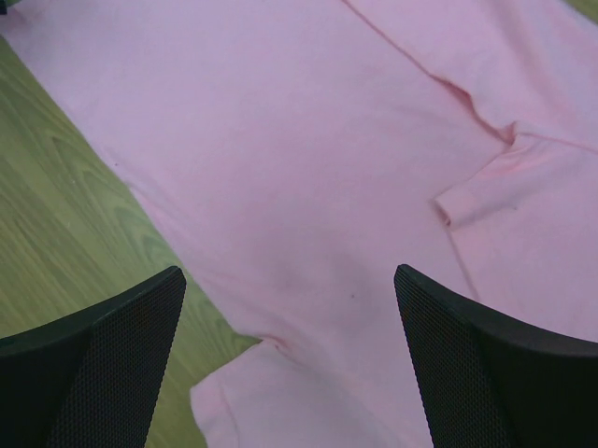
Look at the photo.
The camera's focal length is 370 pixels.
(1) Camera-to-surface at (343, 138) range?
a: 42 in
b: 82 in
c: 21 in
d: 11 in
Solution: d: 11 in
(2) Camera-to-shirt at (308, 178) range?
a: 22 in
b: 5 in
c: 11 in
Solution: c: 11 in
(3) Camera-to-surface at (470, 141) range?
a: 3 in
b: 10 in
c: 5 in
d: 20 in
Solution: b: 10 in
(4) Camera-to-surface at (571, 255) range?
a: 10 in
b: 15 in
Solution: a: 10 in
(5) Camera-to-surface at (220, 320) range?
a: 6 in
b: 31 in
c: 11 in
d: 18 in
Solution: c: 11 in
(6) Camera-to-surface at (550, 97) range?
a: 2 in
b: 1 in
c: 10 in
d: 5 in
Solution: c: 10 in
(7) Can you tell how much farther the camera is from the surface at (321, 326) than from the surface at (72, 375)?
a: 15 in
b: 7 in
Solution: b: 7 in
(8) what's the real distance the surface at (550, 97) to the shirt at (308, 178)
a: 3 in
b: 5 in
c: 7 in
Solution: c: 7 in
